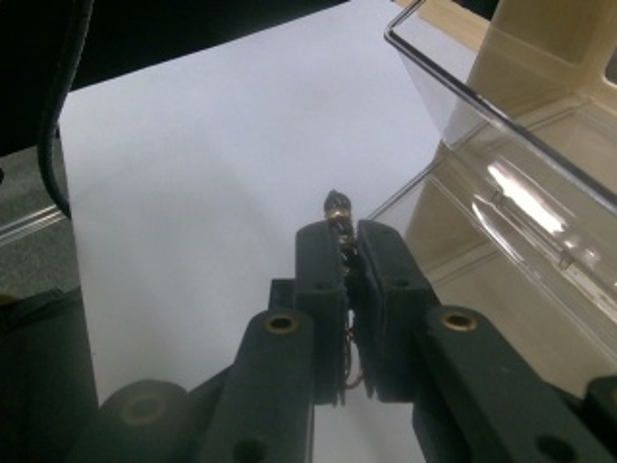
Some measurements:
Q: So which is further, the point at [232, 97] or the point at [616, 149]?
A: the point at [232, 97]
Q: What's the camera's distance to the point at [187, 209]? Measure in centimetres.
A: 39.5 centimetres
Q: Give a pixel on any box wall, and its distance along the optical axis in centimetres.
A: [523, 193], 19.2 centimetres
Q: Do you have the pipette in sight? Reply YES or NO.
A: NO
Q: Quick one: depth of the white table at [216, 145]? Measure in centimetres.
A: 45.2 centimetres
